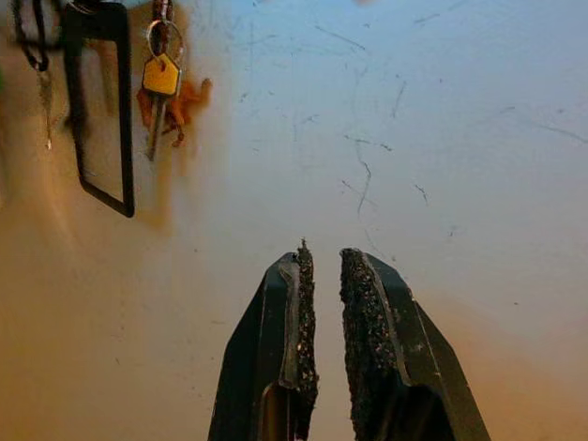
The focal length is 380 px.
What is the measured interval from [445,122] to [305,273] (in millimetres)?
77

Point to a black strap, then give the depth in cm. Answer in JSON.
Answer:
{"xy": [101, 110], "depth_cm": 20.0}

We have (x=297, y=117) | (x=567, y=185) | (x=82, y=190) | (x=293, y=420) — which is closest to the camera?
(x=293, y=420)

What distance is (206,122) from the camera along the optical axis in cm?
17.3

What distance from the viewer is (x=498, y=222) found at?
0.438 feet

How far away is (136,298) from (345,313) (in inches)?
7.47

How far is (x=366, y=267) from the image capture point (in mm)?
95

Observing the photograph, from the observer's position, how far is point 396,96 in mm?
134

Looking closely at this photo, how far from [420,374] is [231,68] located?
0.138 metres

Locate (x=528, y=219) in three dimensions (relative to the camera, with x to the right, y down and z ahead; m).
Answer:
(0.080, -0.001, 0.130)

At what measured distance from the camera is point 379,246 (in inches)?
6.04

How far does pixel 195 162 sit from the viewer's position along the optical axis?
184 millimetres

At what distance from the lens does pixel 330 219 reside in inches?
6.22

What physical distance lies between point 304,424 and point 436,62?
0.115 metres

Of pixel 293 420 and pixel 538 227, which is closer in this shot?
pixel 293 420

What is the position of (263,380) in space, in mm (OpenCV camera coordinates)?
(-6, 28, 68)

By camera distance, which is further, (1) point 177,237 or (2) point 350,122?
(1) point 177,237

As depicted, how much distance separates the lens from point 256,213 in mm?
177
